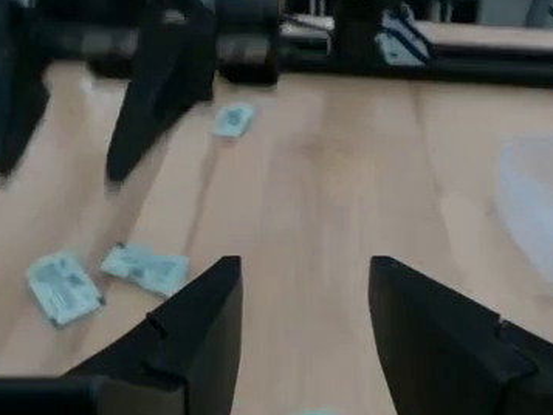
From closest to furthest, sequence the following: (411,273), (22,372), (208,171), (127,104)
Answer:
(411,273)
(127,104)
(22,372)
(208,171)

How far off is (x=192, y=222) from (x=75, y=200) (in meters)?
0.101

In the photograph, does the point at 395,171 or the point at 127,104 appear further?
the point at 395,171

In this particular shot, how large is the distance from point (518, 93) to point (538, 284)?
0.292 metres

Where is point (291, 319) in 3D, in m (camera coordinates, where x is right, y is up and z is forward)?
(0.009, -0.070, 0.319)

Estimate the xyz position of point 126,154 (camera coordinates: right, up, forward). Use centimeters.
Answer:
(-6.9, 2.4, 22.5)

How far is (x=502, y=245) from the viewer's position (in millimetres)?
378

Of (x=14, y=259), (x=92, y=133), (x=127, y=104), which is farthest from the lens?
(x=92, y=133)

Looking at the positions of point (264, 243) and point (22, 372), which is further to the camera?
point (264, 243)

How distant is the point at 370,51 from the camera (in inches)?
22.54

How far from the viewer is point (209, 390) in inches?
2.84

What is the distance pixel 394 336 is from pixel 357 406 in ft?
0.672

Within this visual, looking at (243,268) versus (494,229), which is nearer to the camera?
(243,268)

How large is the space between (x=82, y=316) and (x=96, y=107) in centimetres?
27.2

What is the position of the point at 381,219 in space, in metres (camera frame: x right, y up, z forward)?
(0.081, -0.009, 0.394)

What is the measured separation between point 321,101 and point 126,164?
0.344 m

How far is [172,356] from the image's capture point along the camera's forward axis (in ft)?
0.207

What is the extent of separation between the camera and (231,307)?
0.282 ft

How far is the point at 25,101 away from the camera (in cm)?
24.2

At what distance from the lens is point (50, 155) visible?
445 millimetres

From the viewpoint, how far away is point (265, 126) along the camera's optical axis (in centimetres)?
49.3

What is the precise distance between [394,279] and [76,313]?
26.9 centimetres

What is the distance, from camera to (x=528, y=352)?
0.218ft
